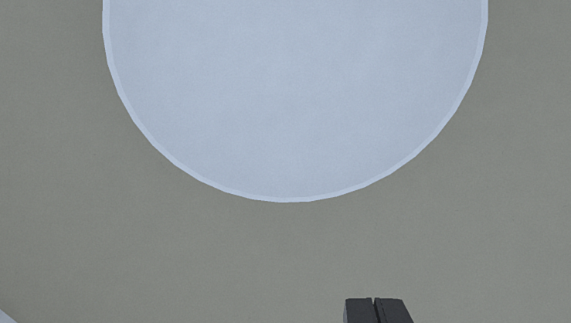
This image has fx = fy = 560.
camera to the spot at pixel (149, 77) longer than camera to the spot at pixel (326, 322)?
No
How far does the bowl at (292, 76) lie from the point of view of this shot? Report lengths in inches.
11.8 inches
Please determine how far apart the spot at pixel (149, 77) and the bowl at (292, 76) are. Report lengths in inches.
3.0 inches
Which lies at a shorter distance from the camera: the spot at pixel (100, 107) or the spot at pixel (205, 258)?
The spot at pixel (100, 107)
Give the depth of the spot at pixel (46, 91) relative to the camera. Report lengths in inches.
11.7 inches
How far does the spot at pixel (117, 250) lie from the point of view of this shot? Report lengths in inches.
13.8 inches
